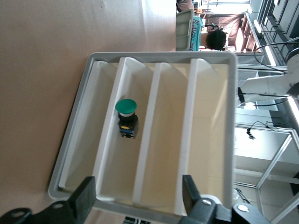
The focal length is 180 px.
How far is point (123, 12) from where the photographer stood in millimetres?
510

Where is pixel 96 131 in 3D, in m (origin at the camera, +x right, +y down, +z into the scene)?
(-0.108, 0.036, 0.363)

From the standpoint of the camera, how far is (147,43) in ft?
2.46

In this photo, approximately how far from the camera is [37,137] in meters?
0.28

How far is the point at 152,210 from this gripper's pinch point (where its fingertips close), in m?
0.13

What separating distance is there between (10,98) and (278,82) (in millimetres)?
928

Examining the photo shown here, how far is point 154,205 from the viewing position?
0.894ft

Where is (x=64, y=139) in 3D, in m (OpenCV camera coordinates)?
(-0.156, 0.047, 0.327)

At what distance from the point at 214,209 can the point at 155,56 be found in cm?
28.8

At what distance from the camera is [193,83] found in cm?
30.1

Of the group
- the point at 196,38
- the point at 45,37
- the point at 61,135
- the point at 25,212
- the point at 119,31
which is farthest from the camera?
the point at 196,38

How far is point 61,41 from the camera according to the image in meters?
0.30

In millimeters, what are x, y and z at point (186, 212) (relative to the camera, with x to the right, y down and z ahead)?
(26, 72, 130)

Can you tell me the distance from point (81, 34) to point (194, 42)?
1.69 meters

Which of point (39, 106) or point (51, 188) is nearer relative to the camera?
point (39, 106)

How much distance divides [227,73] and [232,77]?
16 mm

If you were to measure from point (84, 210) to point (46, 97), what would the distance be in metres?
0.22

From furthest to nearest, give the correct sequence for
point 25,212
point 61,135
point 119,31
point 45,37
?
1. point 119,31
2. point 61,135
3. point 45,37
4. point 25,212

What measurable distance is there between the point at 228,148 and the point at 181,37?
1689 mm

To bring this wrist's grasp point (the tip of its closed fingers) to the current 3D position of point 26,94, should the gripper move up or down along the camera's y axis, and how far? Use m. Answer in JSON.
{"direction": "up", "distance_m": 0.090}

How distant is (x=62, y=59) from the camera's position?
30.8cm

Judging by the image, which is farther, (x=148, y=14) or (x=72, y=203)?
(x=148, y=14)

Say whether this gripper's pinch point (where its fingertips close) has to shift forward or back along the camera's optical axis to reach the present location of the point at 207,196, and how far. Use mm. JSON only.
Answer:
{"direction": "forward", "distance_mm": 96}

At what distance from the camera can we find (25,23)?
239mm

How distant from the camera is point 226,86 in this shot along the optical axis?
0.30 m

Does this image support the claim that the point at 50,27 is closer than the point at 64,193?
Yes

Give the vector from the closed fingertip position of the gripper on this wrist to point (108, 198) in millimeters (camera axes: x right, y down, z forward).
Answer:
(-59, 74, 126)
